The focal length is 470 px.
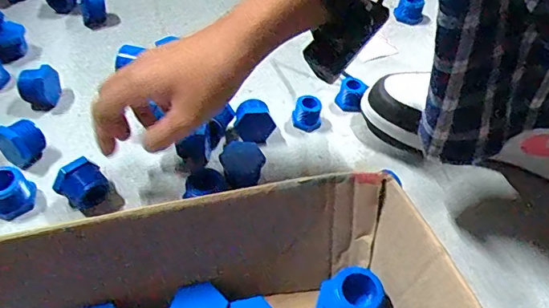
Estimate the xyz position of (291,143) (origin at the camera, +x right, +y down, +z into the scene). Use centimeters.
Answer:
(1.7, -1.1, 45.6)

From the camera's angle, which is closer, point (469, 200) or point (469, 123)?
point (469, 123)

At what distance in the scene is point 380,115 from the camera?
1.507 ft

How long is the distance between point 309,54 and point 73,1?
0.35 meters

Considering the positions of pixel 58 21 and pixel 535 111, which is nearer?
pixel 535 111

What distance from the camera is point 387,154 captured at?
0.46 metres

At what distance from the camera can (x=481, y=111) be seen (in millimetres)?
320

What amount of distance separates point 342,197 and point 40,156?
0.908ft

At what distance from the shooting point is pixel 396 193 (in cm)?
28.8

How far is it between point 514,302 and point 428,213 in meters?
0.10

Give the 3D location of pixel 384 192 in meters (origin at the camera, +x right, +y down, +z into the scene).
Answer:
(0.069, 0.025, 0.296)

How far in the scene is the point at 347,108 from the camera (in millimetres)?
502

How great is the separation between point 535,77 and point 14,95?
45.4cm

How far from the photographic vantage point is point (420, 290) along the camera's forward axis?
0.912 ft

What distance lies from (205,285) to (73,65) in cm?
32.4

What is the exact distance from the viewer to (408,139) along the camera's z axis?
1.481ft

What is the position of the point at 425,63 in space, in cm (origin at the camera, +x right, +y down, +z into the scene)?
(19.1, -11.4, 59.5)

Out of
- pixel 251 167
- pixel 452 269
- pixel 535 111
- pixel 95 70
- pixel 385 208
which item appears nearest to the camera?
pixel 452 269

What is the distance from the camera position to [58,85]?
18.44 inches

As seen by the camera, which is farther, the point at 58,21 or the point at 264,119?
the point at 58,21

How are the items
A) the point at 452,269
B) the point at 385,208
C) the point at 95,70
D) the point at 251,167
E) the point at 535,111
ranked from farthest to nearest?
the point at 95,70
the point at 251,167
the point at 535,111
the point at 385,208
the point at 452,269

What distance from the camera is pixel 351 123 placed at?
0.48m

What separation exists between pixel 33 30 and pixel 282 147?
0.32m
